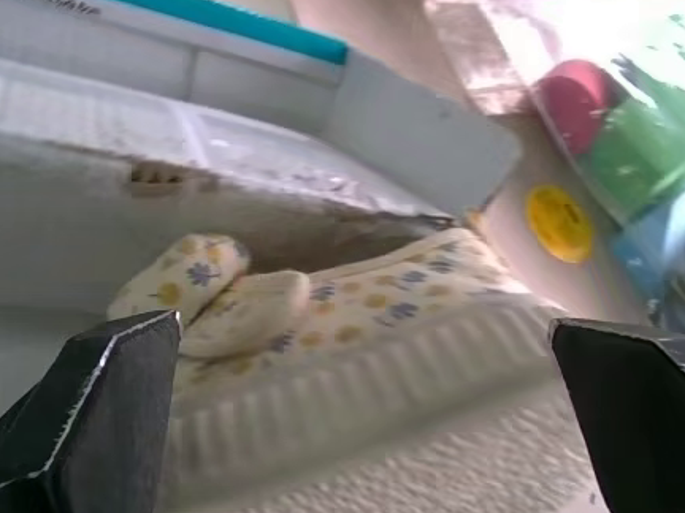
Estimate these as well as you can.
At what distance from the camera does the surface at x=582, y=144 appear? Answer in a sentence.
The distance between the lens and the surface at x=582, y=144 is 0.332 meters.

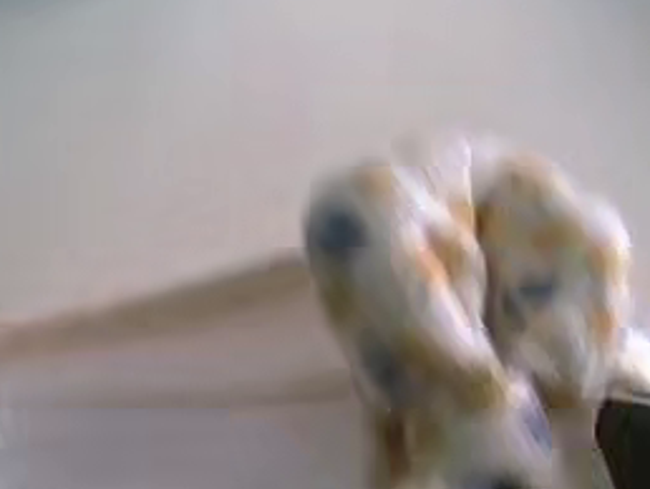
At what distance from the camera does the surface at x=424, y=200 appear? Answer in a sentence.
The distance between the lens and the surface at x=424, y=200 is 0.100 meters.

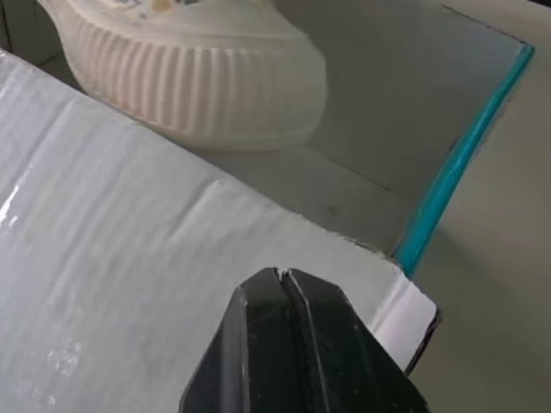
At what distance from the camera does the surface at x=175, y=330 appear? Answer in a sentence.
The distance between the lens and the surface at x=175, y=330 is 0.125 meters.

